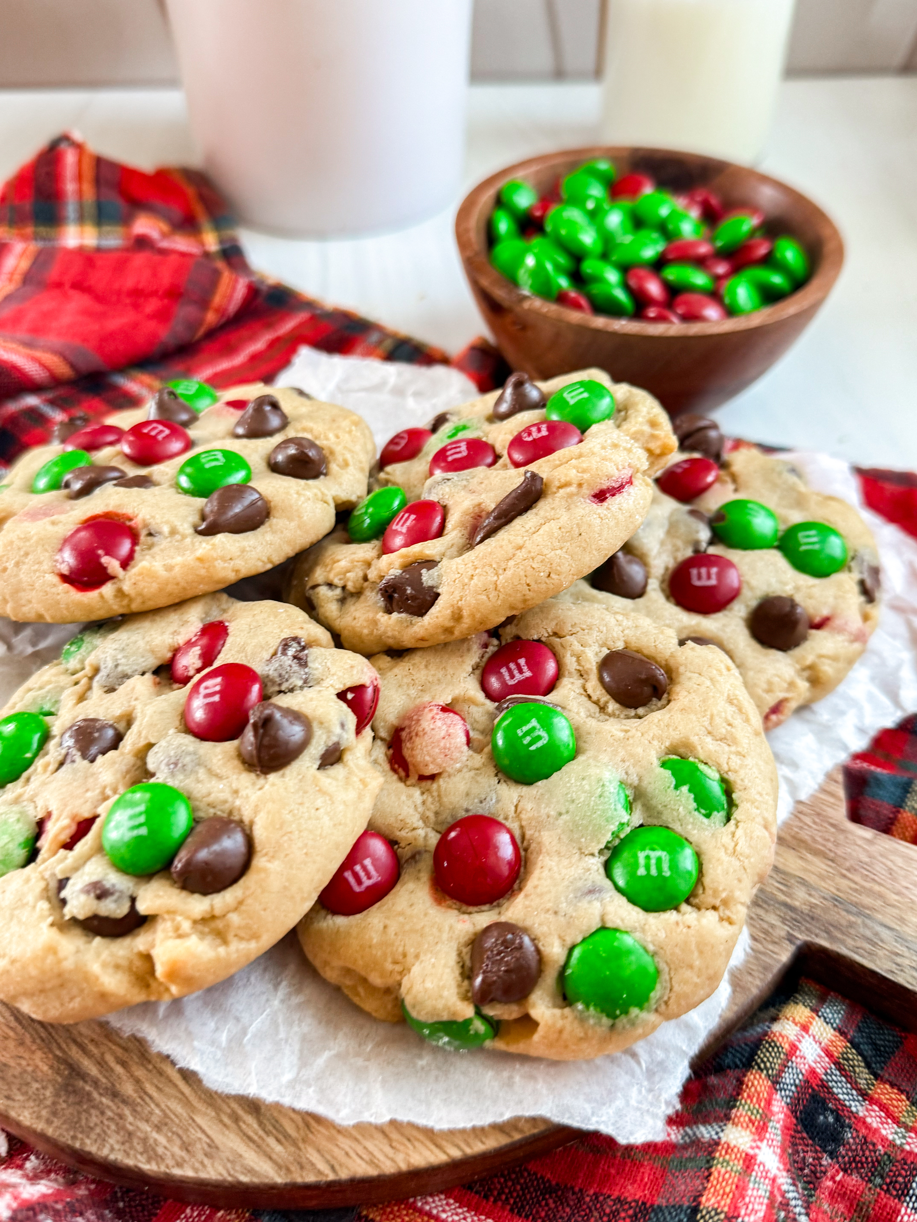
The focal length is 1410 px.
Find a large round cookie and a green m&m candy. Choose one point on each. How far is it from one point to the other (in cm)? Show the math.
Large round cookie: pixel (555, 838), depth ≈ 21.7 cm
Green m&m candy: pixel (146, 827), depth ≈ 20.3 cm
Difference across the image ≈ 6.0 cm
Depth difference = 21.7 - 20.3 = 1.4 cm
Distance = sqrt(difference across the image^2 + depth difference^2) = sqrt(6.0^2 + 1.4^2) = 6.2 cm
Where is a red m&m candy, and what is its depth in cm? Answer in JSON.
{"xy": [477, 860], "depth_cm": 21.4}
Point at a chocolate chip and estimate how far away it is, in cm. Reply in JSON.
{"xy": [503, 964], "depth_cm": 20.3}
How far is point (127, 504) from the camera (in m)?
0.244
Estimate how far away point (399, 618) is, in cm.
23.6
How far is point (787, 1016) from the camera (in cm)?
23.1
